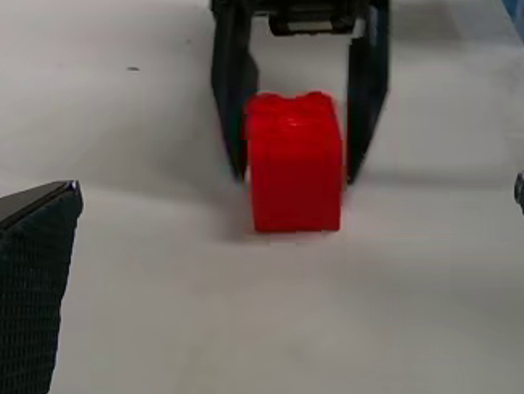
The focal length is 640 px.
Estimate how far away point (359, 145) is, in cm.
24.1
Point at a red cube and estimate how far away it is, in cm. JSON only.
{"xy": [294, 160], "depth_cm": 21.0}
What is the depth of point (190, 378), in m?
0.190
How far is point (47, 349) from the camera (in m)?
0.084
